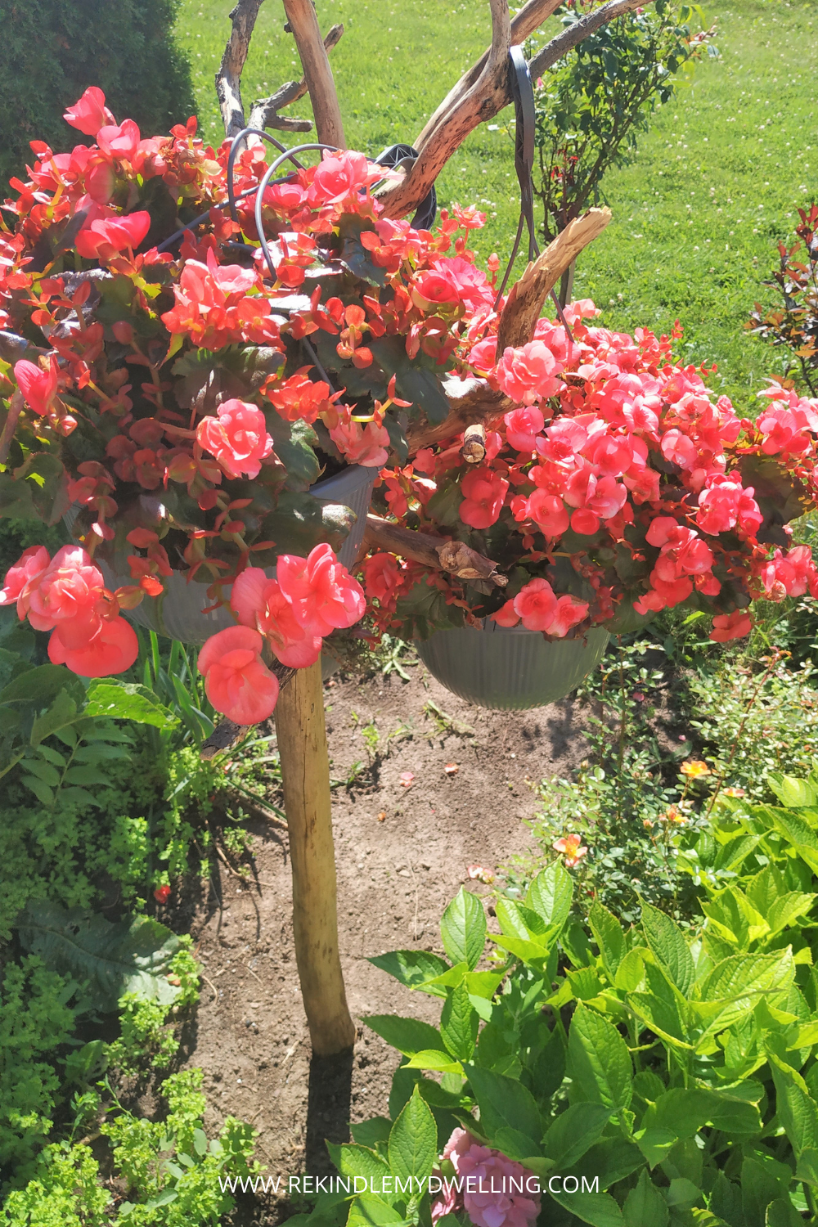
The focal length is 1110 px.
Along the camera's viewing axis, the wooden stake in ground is 1.76 m out.
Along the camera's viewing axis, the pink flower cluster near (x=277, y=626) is 0.92 m out.
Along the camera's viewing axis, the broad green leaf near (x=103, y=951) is 2.10 m out.
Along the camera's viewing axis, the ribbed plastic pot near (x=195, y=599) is 1.08 m out.
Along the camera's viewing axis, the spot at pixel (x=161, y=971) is 2.08 m out.
